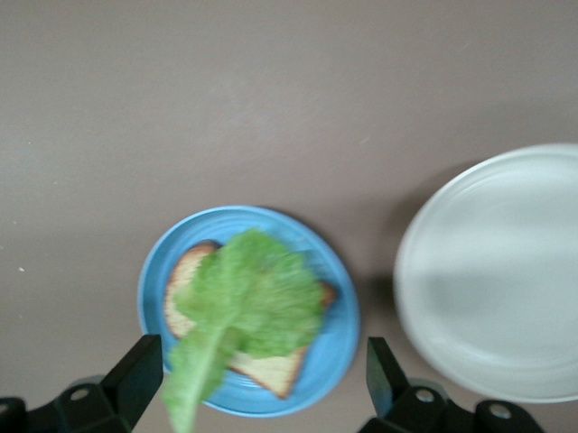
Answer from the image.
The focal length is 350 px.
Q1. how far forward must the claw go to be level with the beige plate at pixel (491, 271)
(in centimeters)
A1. Approx. 11.1 cm

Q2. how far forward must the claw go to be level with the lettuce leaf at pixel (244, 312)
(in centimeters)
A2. Approx. 11.0 cm

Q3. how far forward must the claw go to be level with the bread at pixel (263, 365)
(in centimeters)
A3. Approx. 13.4 cm

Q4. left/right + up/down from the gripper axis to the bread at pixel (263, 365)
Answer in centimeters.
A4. Left by 1.3 cm; down by 8.7 cm

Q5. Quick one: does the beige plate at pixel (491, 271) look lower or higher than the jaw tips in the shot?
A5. Higher

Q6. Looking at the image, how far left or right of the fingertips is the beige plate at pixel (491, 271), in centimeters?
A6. Right by 17.1 cm

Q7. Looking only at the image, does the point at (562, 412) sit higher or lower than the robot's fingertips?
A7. Lower

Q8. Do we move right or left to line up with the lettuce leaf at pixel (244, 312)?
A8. Left

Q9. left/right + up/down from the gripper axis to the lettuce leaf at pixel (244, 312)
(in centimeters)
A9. Left by 2.5 cm; down by 2.8 cm

